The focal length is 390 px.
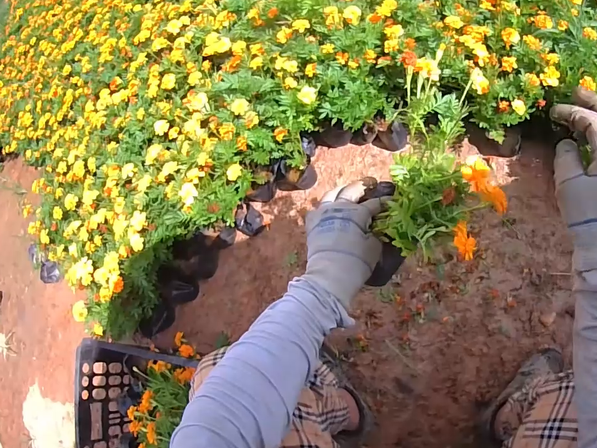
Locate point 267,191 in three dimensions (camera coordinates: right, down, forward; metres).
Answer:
(-0.079, -0.080, 0.957)

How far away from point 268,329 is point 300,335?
0.031 meters

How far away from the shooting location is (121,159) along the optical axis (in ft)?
2.900

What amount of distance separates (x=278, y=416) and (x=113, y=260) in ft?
1.873

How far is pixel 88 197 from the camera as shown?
0.841 meters

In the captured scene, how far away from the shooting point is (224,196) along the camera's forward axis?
2.639 ft

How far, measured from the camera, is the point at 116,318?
2.514 feet

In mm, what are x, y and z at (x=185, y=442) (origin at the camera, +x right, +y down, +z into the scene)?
(-107, 173, 280)

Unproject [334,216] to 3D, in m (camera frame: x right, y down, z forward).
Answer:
(0.039, -0.008, 0.414)

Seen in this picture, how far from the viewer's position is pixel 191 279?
944 mm

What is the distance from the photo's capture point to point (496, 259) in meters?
0.773

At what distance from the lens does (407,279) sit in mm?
814

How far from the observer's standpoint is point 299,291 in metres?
0.379

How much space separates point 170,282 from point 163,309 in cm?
6.8

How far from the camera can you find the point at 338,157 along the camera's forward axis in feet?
3.131
